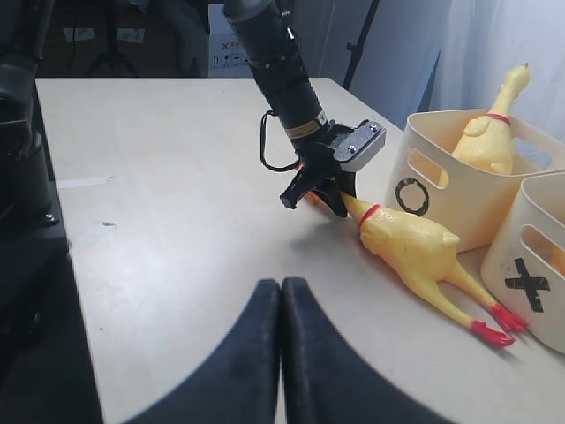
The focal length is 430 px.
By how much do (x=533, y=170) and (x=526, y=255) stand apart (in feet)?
0.836

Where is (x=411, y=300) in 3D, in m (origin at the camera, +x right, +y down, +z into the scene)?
(0.159, 0.131, 0.534)

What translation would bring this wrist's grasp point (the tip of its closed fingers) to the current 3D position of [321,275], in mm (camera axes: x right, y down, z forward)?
(51, 70, 422)

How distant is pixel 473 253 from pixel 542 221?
0.499 feet

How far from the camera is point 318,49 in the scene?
6.369ft

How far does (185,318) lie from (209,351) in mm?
46

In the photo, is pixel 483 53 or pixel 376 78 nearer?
pixel 483 53

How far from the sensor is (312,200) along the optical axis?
675mm

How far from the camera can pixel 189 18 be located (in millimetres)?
1812

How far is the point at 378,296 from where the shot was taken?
20.84 inches

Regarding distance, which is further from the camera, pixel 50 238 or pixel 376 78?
pixel 376 78

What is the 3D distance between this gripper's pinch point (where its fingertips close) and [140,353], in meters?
0.342

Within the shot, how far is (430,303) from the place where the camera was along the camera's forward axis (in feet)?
1.752

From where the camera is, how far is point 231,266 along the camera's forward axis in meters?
0.527

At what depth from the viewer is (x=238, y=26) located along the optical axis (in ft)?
1.474

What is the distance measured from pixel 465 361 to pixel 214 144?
50.6 centimetres

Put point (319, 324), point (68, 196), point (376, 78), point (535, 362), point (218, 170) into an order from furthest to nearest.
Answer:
1. point (376, 78)
2. point (218, 170)
3. point (68, 196)
4. point (535, 362)
5. point (319, 324)

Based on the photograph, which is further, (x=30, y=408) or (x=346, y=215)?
(x=346, y=215)

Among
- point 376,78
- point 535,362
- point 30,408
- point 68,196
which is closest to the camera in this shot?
point 30,408

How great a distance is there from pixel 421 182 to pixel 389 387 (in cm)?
56.9

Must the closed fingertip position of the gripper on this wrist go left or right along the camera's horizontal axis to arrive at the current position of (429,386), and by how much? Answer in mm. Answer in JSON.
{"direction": "right", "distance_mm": 148}

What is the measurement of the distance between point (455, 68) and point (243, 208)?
81.3 cm

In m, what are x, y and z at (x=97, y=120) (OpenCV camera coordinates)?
(-0.320, -0.127, 0.763)

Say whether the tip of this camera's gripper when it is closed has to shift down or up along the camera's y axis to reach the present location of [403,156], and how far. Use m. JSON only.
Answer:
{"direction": "up", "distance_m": 0.085}

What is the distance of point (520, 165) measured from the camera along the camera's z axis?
0.727 meters

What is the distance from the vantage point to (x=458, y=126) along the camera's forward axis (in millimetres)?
715

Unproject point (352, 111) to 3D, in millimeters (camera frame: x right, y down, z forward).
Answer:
(165, -189, 1007)
